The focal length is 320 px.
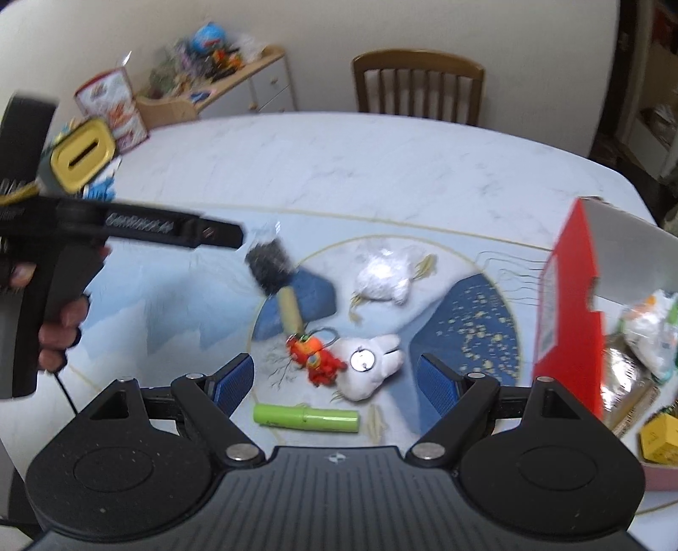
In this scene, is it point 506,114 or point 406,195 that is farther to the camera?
point 506,114

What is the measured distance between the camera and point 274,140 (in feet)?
1.722

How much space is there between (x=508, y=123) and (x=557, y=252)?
1085 mm

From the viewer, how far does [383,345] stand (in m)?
0.243

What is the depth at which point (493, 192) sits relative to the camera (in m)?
0.378

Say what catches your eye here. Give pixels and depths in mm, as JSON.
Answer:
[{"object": "green tube", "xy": [305, 418], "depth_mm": 221}, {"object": "white crumpled packet", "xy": [384, 278], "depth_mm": 289}, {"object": "beige cylinder", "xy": [290, 312], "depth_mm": 274}, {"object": "white plush", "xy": [371, 369], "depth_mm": 230}, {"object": "red-orange keychain toy", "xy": [316, 358], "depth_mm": 239}, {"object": "blue mat", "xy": [170, 297], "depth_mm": 328}]

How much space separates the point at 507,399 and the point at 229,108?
97.0cm

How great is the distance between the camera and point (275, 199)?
410 millimetres

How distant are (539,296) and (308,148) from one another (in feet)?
1.327

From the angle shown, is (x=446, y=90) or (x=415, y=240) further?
(x=446, y=90)

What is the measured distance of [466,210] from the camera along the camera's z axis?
0.361m

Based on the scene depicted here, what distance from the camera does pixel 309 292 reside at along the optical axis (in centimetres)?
31.2

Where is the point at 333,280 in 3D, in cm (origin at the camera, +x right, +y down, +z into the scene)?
(-0.3, -0.3, 31.8)

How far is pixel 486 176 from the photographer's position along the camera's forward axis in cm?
40.0

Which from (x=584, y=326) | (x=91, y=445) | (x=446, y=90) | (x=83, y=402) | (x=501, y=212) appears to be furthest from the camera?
(x=446, y=90)

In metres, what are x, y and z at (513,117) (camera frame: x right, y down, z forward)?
(0.694, -0.649, 0.975)

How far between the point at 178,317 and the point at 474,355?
295 millimetres

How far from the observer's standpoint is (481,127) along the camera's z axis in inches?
41.76
